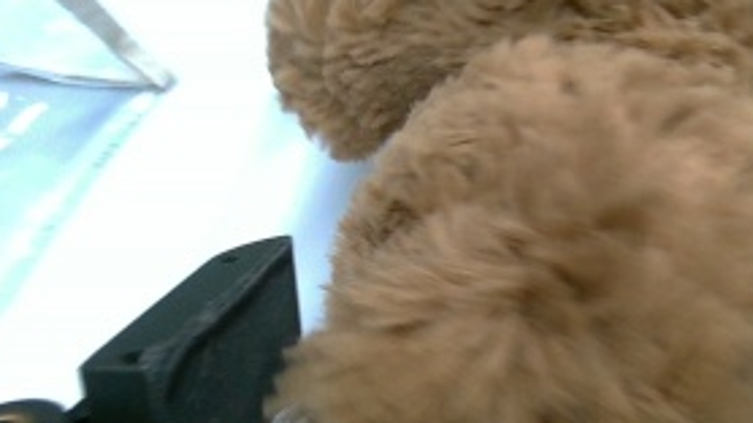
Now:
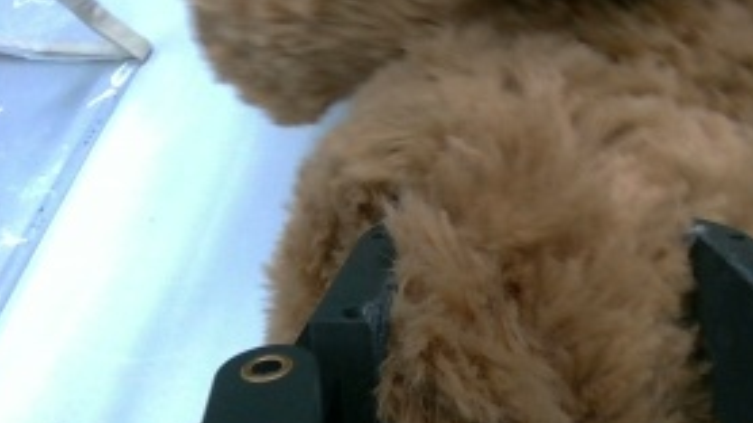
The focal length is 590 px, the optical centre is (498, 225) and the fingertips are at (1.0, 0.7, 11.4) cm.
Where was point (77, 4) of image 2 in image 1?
[106, 32]
